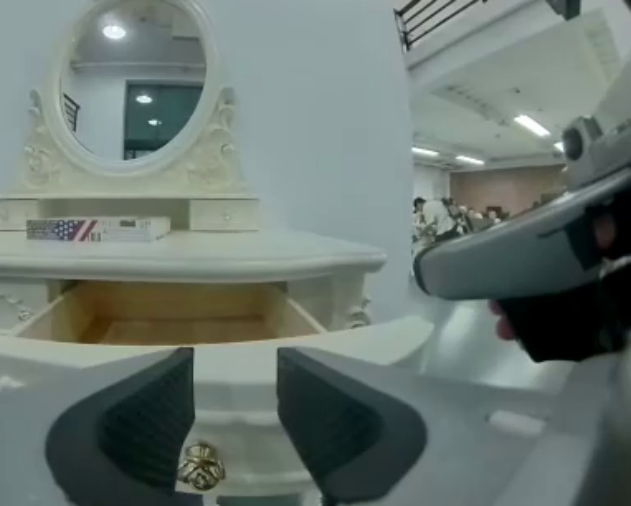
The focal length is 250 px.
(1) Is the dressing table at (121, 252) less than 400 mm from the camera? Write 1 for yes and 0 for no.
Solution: 1
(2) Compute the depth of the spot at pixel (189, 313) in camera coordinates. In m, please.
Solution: 0.39 m from the camera.
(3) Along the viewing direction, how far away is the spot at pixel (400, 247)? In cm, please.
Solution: Approximately 103 cm.
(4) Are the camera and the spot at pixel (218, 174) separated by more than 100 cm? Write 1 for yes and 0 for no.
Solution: 0
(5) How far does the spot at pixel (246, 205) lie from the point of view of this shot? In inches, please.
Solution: 23 in, roughly.
